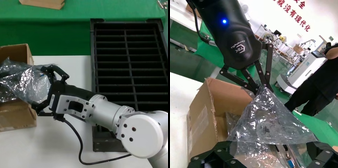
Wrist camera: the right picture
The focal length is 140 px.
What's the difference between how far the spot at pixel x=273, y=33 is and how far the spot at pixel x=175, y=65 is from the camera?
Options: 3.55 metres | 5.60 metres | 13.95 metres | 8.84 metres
3.55 metres
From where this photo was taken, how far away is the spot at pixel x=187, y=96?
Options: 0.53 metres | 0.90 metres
0.53 metres
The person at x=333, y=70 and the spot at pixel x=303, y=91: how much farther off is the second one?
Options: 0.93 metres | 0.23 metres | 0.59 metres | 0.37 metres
0.23 metres
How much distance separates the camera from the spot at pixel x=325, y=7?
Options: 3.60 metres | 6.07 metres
6.07 metres
